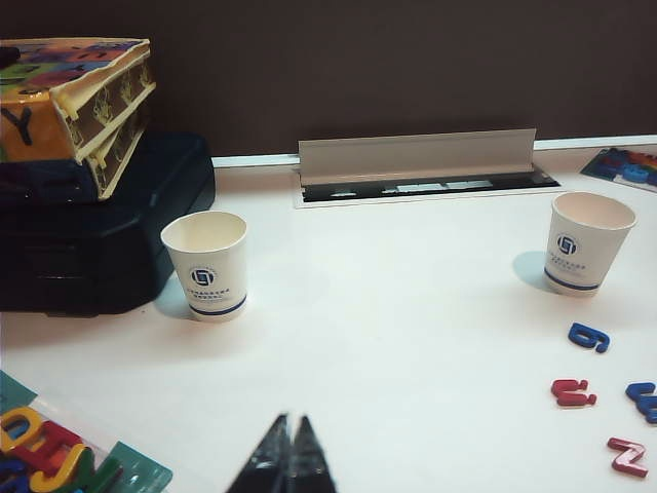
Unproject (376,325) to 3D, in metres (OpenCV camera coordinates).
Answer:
(0.036, 0.072, 0.431)

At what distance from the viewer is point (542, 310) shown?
0.446m

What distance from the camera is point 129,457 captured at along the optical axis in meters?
0.291

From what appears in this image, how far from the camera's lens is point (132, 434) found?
0.337 meters

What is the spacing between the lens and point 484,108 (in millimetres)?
734

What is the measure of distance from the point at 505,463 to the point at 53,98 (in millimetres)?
433

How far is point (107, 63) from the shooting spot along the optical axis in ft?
1.604

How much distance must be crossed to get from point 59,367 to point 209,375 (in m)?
0.129

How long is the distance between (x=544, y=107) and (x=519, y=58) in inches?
3.80

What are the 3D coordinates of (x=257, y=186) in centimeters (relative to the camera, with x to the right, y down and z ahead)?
(-11.9, -9.1, 69.0)

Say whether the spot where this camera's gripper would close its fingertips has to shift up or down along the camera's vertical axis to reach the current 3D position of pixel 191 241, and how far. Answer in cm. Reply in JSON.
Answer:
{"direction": "up", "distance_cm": 4.3}

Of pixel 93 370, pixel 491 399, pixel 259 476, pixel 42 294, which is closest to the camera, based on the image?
pixel 259 476

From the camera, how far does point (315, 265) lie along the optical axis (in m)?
0.514

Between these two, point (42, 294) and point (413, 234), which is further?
point (413, 234)

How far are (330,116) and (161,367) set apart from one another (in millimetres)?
459

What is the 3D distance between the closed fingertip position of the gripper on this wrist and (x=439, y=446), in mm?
265

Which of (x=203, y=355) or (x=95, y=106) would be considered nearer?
(x=203, y=355)

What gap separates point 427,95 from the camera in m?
0.710

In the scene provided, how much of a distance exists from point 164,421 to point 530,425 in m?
0.267

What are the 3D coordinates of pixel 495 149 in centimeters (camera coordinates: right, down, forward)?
(24.7, -15.4, 73.0)

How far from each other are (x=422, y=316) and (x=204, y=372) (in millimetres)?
201

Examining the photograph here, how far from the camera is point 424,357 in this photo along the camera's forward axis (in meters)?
0.396

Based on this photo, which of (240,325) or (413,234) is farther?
(413,234)

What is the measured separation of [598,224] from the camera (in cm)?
46.7

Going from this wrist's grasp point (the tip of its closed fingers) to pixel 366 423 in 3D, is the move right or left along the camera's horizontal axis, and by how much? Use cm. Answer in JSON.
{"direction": "right", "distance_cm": 3.1}

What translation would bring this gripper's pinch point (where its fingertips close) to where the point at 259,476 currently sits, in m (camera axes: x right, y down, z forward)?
(-0.004, 0.000, -0.017)

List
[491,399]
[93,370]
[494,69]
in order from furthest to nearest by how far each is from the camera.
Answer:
[494,69] > [93,370] > [491,399]
